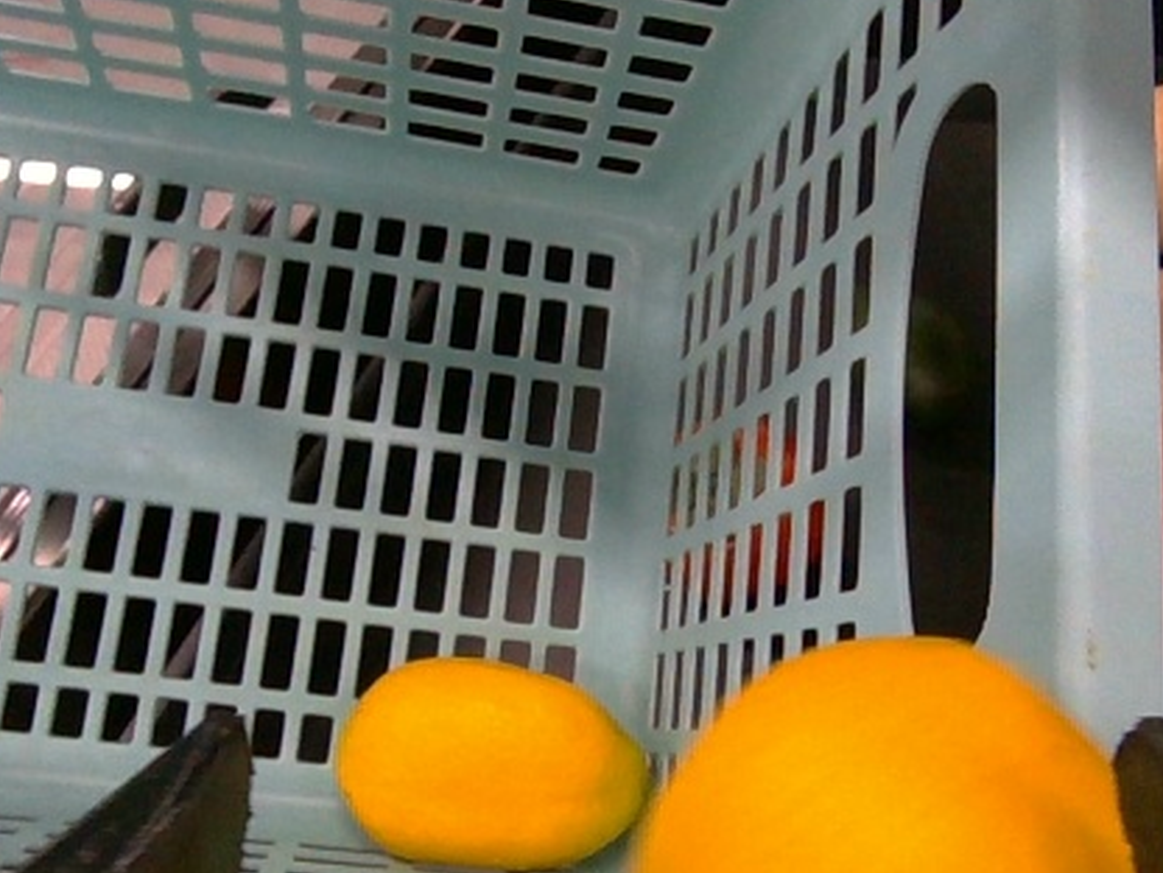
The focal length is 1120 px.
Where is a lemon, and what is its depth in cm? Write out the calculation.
Location: (476, 762)
Endpoints: (336, 750), (645, 778)
Size in the image = sqrt((645 - 336)**2 + (778 - 750)**2) = 310 px
Real size ~ 8.3 cm
Distance = focal length * real size / size in the image = 1120 * 8.3 / 310 = 30.0 cm
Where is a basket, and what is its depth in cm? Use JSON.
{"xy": [278, 264], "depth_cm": 34.0}
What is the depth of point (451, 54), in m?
0.306
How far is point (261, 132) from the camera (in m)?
0.338
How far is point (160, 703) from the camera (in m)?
0.320
